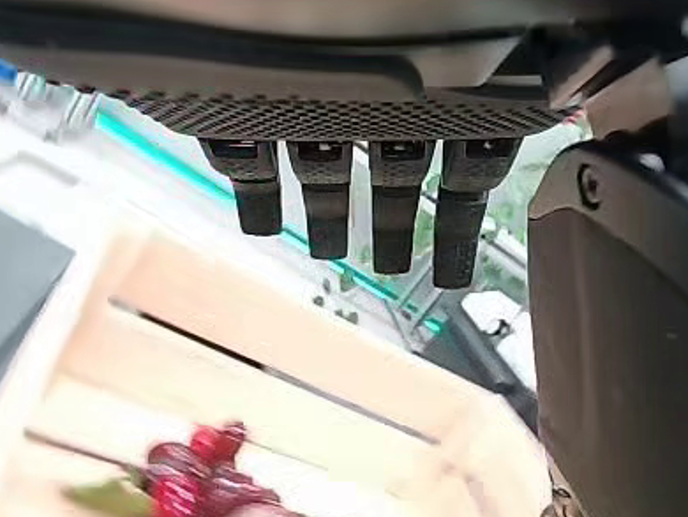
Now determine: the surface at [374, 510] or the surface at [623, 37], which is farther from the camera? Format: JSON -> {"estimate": "surface at [374, 510]"}
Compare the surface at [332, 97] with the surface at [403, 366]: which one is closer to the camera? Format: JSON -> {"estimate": "surface at [332, 97]"}
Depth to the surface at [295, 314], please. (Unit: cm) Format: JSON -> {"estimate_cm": 38.8}
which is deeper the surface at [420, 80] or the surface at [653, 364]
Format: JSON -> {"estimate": "surface at [653, 364]"}
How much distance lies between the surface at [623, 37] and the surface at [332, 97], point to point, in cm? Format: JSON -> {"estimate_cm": 3.4}
